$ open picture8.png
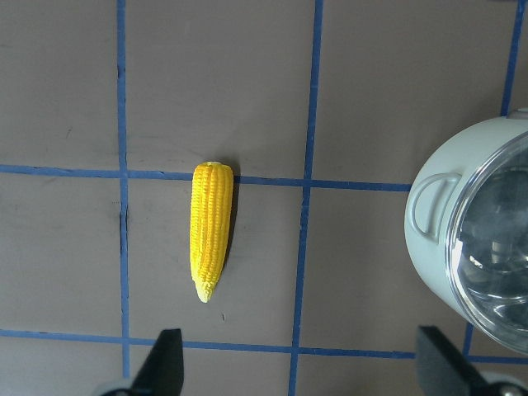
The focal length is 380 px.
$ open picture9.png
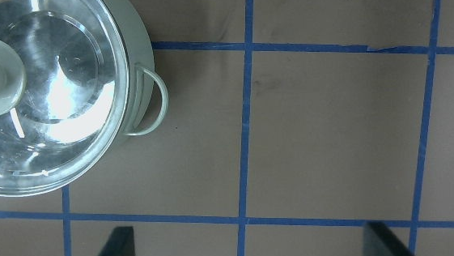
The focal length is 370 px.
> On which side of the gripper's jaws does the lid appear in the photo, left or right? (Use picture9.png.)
Left.
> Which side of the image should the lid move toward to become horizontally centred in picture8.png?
Left.
